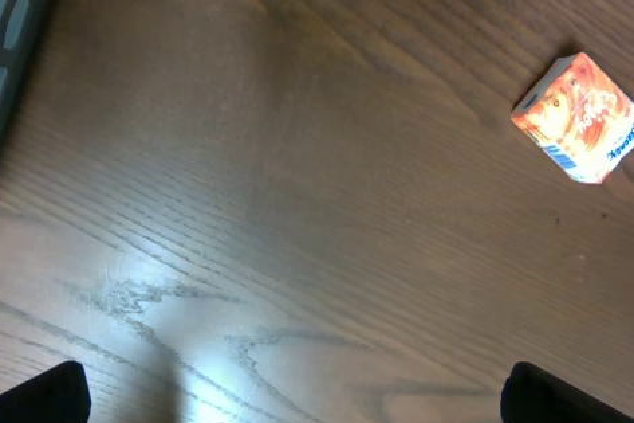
| distance from fingertips to the orange box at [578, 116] | 28.2 centimetres. |
